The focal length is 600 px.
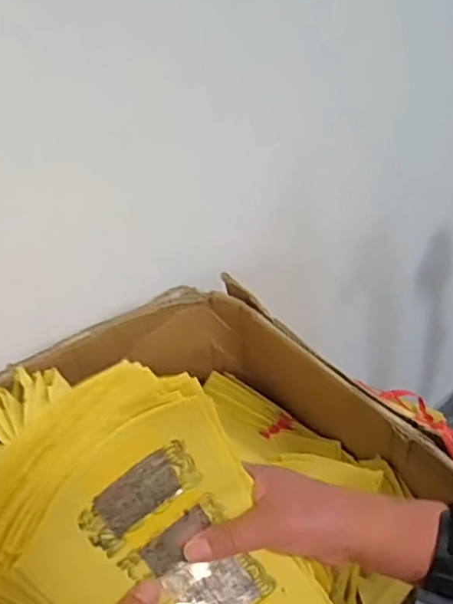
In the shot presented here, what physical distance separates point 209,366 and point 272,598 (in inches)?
15.86

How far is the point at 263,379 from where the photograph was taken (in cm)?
73.2

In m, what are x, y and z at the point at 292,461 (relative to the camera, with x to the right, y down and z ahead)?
(0.059, 0.144, 0.522)

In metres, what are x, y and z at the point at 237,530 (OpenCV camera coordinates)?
(0.007, 0.141, 0.356)

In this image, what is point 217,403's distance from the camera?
2.440 feet

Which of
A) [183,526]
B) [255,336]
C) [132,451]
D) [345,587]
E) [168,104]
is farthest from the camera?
[168,104]

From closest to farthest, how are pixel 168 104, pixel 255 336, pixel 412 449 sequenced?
pixel 412 449
pixel 255 336
pixel 168 104

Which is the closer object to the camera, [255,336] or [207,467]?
[207,467]

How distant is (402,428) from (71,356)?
335mm

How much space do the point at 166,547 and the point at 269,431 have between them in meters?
0.384

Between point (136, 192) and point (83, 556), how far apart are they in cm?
155.7

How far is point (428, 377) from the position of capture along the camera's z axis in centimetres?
142.0

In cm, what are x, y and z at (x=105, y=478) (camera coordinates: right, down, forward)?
(-6.2, 9.3, 31.8)

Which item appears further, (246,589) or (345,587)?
(345,587)

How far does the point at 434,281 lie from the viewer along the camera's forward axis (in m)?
1.295

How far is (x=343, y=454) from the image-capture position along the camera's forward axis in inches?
26.18

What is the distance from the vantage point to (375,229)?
2.440m

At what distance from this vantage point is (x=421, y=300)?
4.260 ft

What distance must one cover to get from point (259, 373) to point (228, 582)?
1.249 ft

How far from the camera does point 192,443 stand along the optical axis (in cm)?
34.6

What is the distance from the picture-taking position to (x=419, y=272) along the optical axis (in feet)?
4.093

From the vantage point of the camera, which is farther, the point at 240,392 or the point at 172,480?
the point at 240,392

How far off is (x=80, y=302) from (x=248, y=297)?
933 millimetres
